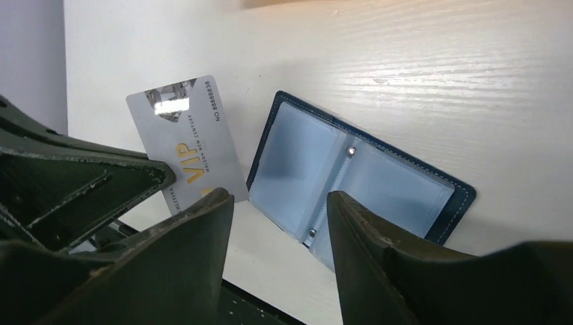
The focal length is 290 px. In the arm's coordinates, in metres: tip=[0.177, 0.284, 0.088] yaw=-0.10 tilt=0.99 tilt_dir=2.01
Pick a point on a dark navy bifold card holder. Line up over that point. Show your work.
Dark navy bifold card holder: at (319, 157)
Where the gripper would land: (344, 181)
Error right in the picture ≈ -0.021 m
Error up in the picture ≈ 0.016 m
Picture right, in the arm's axes = (cos(yaw), sin(yaw)) = (cos(-0.10), sin(-0.10)) = (0.995, -0.100)
Picture up, in the arm's axes = (-sin(yaw), cos(yaw)) = (0.100, 0.995)
Move = error right × picture right + error up × picture up = -0.021 × (0.995, -0.100) + 0.016 × (0.100, 0.995) = (-0.019, 0.018) m
Goal = tip + move = (0.177, 0.284) + (-0.019, 0.018) = (0.158, 0.302) m
Length of the move = √((-0.019)² + 0.018²) = 0.026 m
Lined up before the move (within 0.02 m)? 0.026 ≥ 0.02, so no
